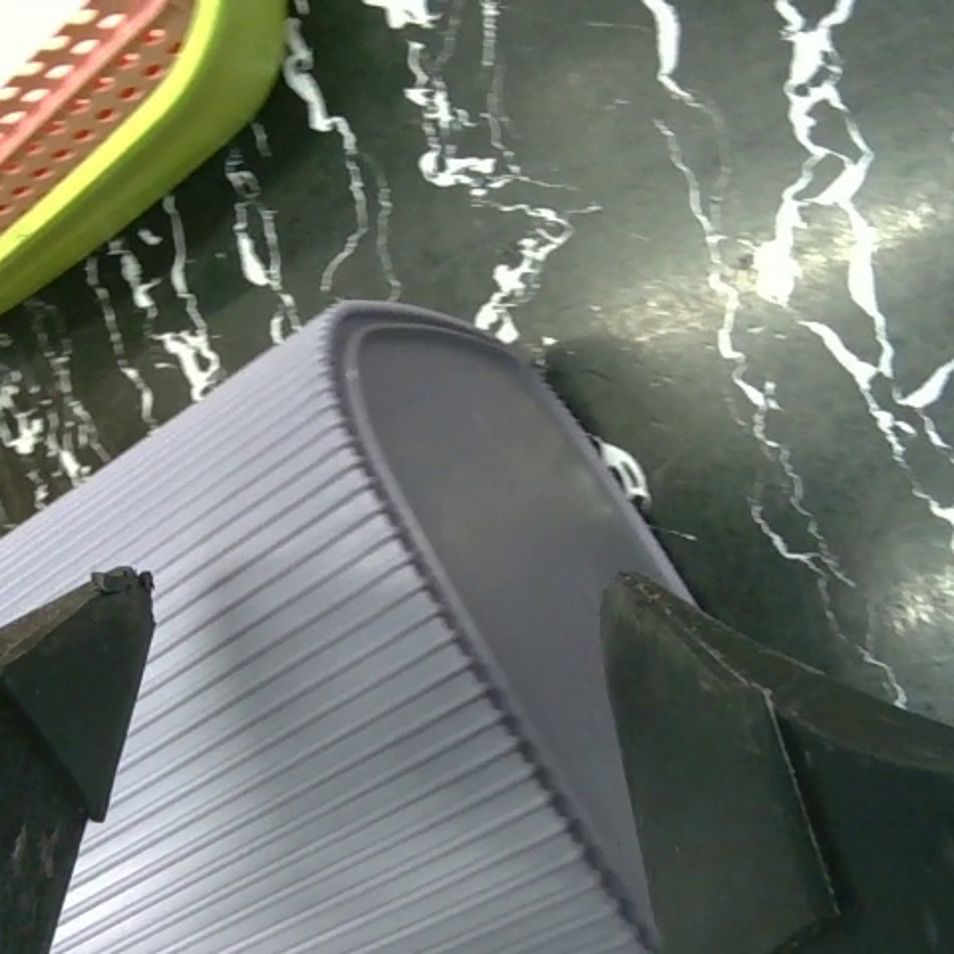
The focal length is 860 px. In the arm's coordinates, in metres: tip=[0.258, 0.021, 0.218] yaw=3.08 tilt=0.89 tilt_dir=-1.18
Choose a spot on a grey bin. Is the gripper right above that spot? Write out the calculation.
Grey bin: at (374, 517)
Spot straight below the gripper: (390, 579)
Gap right in the picture ≈ -0.005 m
Gap up in the picture ≈ 0.011 m
Picture right, in the arm's axes = (cos(yaw), sin(yaw)) = (cos(3.08), sin(3.08)) = (-0.998, 0.062)
Picture up, in the arm's axes = (-sin(yaw), cos(yaw)) = (-0.062, -0.998)
Move = gap right · picture right + gap up · picture up = -0.005 · (-0.998, 0.062) + 0.011 · (-0.062, -0.998) = (0.004, -0.011) m
Target = tip + move = (0.258, 0.021) + (0.004, -0.011) = (0.262, 0.010) m
Distance to move = √(0.004² + (-0.011)²) = 0.012 m
Lined up (within 0.02 m)? 0.012 < 0.02, so yes
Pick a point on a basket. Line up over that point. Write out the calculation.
Basket: at (199, 108)
Spot straight below the gripper: (390, 579)
Gap right in the picture ≈ -0.159 m
Gap up in the picture ≈ 0.145 m
Picture right, in the arm's axes = (cos(yaw), sin(yaw)) = (cos(3.08), sin(3.08)) = (-0.998, 0.062)
Picture up, in the arm's axes = (-sin(yaw), cos(yaw)) = (-0.062, -0.998)
Move = gap right · picture right + gap up · picture up = -0.159 · (-0.998, 0.062) + 0.145 · (-0.062, -0.998) = (0.150, -0.155) m
Target = tip + move = (0.258, 0.021) + (0.150, -0.155) = (0.408, -0.134) m
Distance to move = √(0.150² + (-0.155)²) = 0.216 m
Lined up before the move (within 0.02 m)? 0.216 ≥ 0.02, so no
